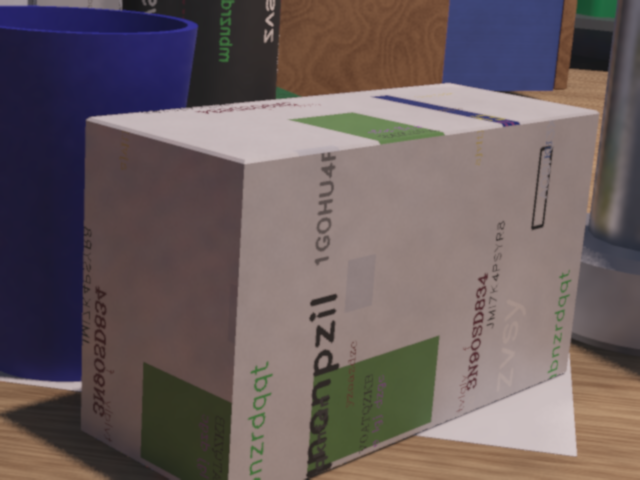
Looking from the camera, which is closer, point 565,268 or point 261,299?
point 261,299

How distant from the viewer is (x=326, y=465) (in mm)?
336

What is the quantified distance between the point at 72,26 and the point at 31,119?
73mm

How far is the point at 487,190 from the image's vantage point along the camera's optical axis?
36.2 centimetres

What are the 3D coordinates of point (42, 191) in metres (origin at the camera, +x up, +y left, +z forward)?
(0.014, 0.082, 0.363)

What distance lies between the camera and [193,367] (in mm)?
312

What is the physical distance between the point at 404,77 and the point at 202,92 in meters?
0.334

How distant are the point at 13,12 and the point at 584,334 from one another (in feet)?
0.753

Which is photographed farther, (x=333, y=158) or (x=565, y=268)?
(x=565, y=268)

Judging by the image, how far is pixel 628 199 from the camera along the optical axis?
0.448 metres

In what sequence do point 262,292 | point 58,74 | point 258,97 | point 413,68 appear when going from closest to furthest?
point 262,292 < point 58,74 < point 258,97 < point 413,68

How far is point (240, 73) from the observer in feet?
2.035

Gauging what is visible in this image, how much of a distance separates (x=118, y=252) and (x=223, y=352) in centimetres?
4.5

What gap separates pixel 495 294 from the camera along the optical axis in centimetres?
37.8

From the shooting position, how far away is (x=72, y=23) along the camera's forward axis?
0.417 metres

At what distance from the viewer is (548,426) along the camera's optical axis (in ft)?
1.239

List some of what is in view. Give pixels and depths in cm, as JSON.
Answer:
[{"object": "cup", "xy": [53, 158], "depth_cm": 35.9}]

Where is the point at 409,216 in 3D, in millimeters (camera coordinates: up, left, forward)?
(6, -25, 338)
